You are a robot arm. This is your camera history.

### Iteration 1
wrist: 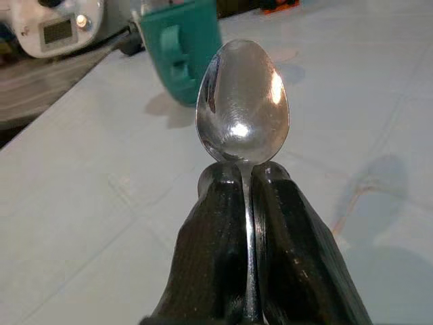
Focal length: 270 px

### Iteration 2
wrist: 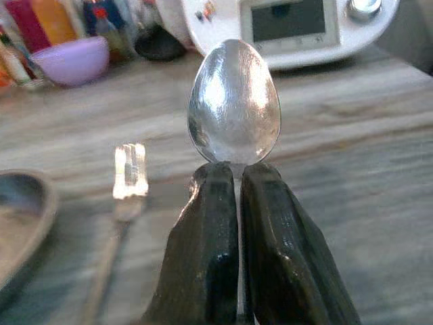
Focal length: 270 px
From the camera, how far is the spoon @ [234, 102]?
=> around 0.119 m
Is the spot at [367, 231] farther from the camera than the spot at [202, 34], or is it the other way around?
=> the spot at [202, 34]
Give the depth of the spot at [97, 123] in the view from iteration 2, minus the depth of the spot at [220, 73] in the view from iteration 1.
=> 0.231 m
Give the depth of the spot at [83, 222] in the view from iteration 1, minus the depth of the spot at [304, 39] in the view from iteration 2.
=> -0.154 m
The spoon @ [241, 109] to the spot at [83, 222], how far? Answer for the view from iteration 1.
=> around 0.132 m
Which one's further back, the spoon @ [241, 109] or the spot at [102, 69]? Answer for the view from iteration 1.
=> the spot at [102, 69]
